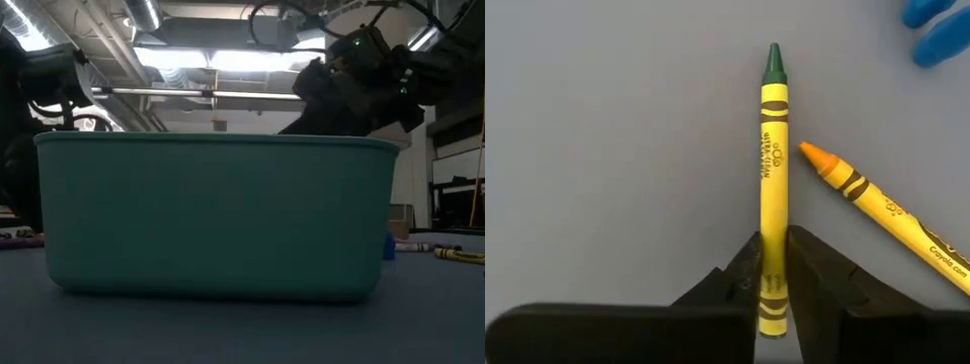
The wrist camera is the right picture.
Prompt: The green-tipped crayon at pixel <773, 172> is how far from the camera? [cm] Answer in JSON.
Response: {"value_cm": 9.8}

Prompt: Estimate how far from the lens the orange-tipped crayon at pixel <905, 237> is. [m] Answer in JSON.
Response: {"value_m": 0.100}

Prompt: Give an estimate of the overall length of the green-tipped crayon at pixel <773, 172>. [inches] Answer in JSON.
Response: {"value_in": 3.5}

